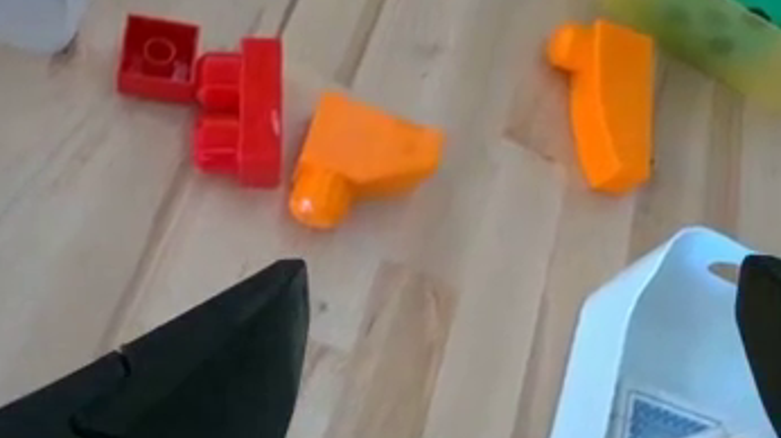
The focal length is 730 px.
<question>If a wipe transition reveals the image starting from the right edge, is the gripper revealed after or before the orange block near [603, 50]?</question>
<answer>After.</answer>
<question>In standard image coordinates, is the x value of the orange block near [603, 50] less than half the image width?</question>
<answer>No.</answer>
